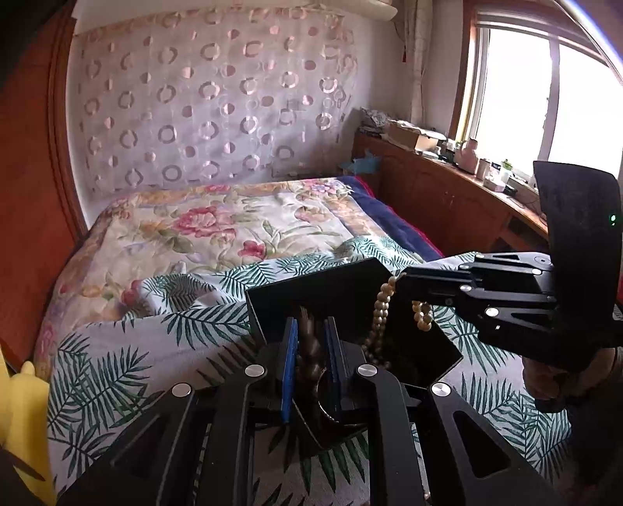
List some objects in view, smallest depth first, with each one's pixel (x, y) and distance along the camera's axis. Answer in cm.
1. black box: [348, 293]; 22.6 cm
2. floral bedspread: [216, 229]; 85.3 cm
3. pink vase: [467, 159]; 124.5 cm
4. wooden cabinet: [453, 208]; 125.2 cm
5. cardboard box: [412, 137]; 141.0 cm

